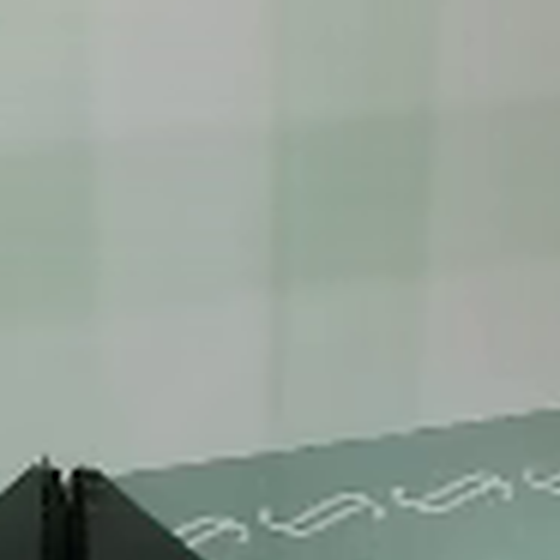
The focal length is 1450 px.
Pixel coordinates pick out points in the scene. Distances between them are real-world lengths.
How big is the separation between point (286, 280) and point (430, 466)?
65mm

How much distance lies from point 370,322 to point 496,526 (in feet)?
0.227

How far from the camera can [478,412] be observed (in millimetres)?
362

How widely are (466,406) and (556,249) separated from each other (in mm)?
43

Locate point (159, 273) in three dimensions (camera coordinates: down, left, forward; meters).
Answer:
(-0.001, 0.027, 0.320)

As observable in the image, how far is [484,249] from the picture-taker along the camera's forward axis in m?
0.348

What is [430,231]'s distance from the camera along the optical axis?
34.2 cm

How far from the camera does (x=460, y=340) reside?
35.4 cm

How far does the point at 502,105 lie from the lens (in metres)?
0.338

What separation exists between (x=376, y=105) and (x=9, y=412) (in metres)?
0.106

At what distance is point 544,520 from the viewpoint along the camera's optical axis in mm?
379

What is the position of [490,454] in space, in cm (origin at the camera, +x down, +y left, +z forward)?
(4.3, -5.2, 36.7)

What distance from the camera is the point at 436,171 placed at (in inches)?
13.29

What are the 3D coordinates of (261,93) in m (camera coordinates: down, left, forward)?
(-0.040, 0.004, 0.316)

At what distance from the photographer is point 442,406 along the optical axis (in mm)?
358

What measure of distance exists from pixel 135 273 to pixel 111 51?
50 mm

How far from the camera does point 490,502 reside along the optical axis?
371 mm

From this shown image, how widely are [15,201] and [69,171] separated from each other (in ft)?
0.043
